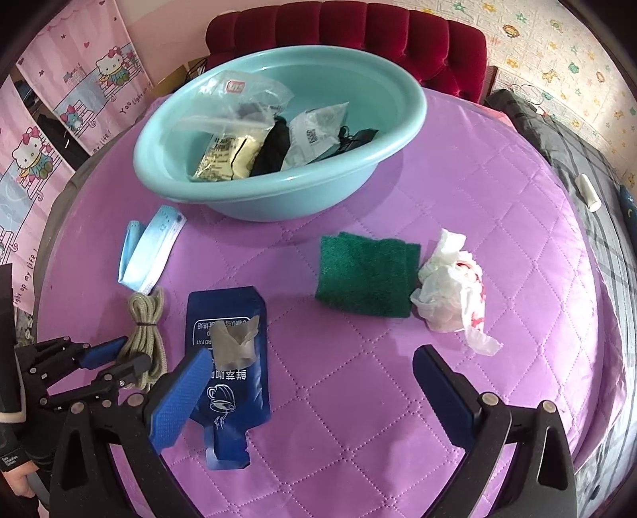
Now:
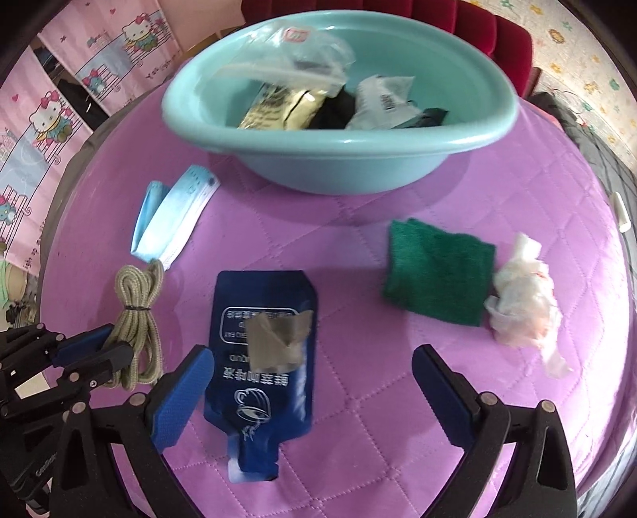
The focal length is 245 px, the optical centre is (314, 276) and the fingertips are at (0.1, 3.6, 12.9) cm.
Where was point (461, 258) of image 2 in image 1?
[385, 260]
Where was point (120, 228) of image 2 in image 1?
[106, 262]
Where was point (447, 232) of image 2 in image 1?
[374, 239]
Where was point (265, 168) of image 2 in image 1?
[219, 207]
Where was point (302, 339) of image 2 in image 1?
[251, 338]
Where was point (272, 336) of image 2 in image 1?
[228, 338]
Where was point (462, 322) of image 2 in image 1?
[390, 315]
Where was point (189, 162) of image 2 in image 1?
[159, 203]
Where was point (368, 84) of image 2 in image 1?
[297, 121]
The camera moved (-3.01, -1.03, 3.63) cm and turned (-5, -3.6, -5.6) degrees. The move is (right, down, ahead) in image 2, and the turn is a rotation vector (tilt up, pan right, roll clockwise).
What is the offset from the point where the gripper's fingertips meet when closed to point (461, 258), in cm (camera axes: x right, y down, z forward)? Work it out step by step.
In image 1: (385, 260)
Lens distortion: too large to triangulate
Depth by eye ≈ 14.2 cm
Right of the camera ≈ 9.8 cm
Down from the camera ≈ -1.2 cm
From the fingertips = (right, down, depth) - fingertips = (9.8, -1.2, 14.2) - (0.1, 3.6, 12.9) = (9.7, -4.8, 1.3) cm
Would closing now pinch that exact spot? no
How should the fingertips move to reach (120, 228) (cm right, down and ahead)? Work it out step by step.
In image 1: (106, 262)
Lens distortion: too large to triangulate
Depth by eye ≈ 20.2 cm
Right of the camera ≈ -21.3 cm
Down from the camera ≈ -5.2 cm
From the fingertips = (right, down, depth) - fingertips = (-21.3, -5.2, 20.2) - (0.1, 3.6, 12.9) = (-21.4, -8.8, 7.3) cm
Would closing now pinch that exact spot? no
